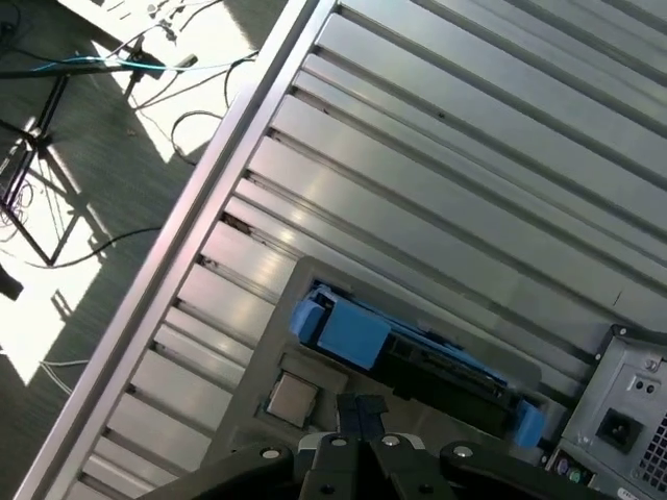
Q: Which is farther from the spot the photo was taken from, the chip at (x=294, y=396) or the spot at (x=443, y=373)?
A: For the chip at (x=294, y=396) versus the spot at (x=443, y=373), the deeper object is the chip.
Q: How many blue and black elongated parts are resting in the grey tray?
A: One.
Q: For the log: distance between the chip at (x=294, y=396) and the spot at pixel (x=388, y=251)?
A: The segment joining the chip at (x=294, y=396) and the spot at pixel (x=388, y=251) has a length of 13.7 cm.
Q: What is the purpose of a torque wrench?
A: A torque wrench is used to tighten a fastener to a specified torque.
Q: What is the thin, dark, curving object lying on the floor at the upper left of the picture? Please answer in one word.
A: Cable
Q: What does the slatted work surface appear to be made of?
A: Metal, probably aluminium.
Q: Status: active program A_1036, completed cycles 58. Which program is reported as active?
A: The active program is A_1036.
